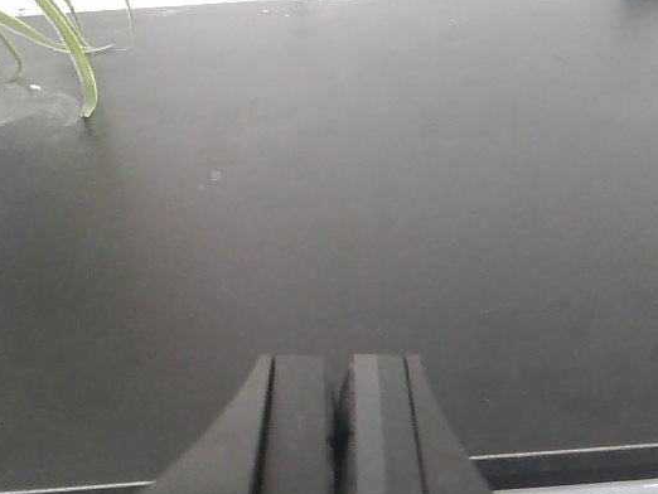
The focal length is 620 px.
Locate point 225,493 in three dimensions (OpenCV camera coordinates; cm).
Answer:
(-1.3, 3.0, 7.7)

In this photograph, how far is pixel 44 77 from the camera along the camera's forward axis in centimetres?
66.6

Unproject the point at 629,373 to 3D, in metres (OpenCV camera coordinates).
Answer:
(0.135, 0.057, 0.279)

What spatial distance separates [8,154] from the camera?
0.51 meters

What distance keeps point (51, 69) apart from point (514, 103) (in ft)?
1.61

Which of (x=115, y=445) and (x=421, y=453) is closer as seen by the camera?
(x=421, y=453)

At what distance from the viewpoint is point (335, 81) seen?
597 mm

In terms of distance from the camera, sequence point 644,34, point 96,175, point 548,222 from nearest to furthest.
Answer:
point 548,222
point 96,175
point 644,34

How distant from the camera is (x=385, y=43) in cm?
68.4

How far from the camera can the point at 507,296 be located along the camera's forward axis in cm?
32.7

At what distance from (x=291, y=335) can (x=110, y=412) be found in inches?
3.55

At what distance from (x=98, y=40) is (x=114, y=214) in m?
0.43

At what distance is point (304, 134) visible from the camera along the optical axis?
19.90 inches

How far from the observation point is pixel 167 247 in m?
0.39

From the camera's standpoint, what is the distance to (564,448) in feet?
0.82

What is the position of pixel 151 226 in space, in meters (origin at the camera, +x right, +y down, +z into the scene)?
(-0.116, -0.014, 0.411)

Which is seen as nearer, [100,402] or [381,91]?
[100,402]

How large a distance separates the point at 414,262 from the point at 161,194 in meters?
0.19

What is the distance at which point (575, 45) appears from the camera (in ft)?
2.06

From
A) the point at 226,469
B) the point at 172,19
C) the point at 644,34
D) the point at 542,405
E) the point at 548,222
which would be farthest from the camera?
the point at 172,19

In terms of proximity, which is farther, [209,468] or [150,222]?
[150,222]

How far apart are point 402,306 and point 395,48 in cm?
42.2

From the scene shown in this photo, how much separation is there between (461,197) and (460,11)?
0.46 m
